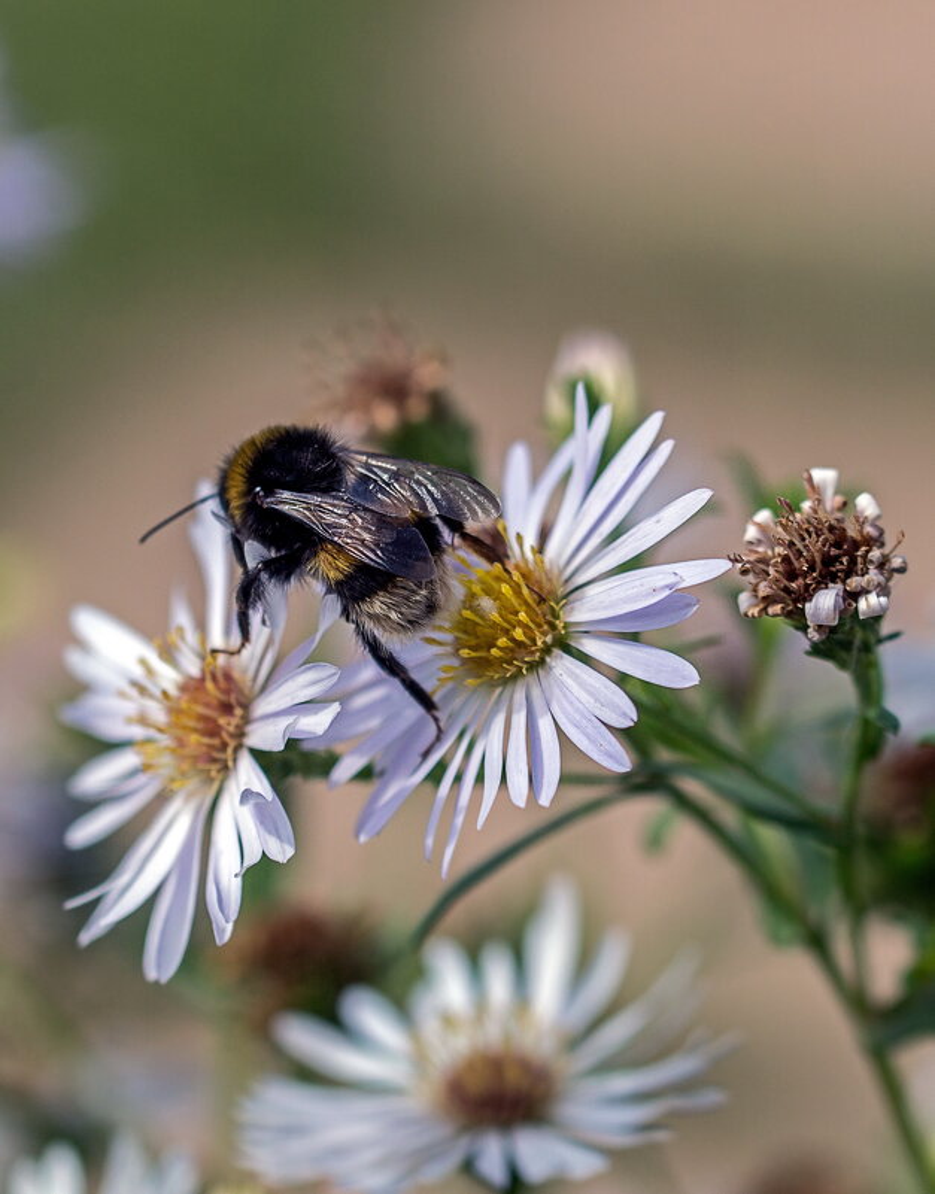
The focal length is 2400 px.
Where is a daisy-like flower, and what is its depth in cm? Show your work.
Location: (185, 752)
Opposite edges: (154, 980), (203, 488)
Size in the image = sqrt((203 - 154)**2 + (980 - 488)**2) = 494 px
Physical size ~ 3.1 cm
Depth = focal length * physical size / size in the image = 2400 * 3.1 / 494 = 15.1 cm
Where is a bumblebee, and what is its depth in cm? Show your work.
Location: (351, 534)
Opposite edges: (222, 468), (443, 582)
Size in the image = sqrt((443 - 222)**2 + (582 - 468)**2) = 249 px
Physical size ~ 1.5 cm
Depth = focal length * physical size / size in the image = 2400 * 1.5 / 249 = 14.5 cm
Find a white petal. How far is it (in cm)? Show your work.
Location: (175, 910)
Opposite edges: (154, 981), (203, 805)
Size in the image = sqrt((203 - 154)**2 + (981 - 805)**2) = 183 px
Physical size ~ 1.1 cm
Depth = focal length * physical size / size in the image = 2400 * 1.1 / 183 = 14.4 cm
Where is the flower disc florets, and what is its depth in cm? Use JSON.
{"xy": [817, 559], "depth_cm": 13.2}
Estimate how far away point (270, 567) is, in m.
0.150
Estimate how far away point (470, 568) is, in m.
0.150
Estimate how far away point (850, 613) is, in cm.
13.1
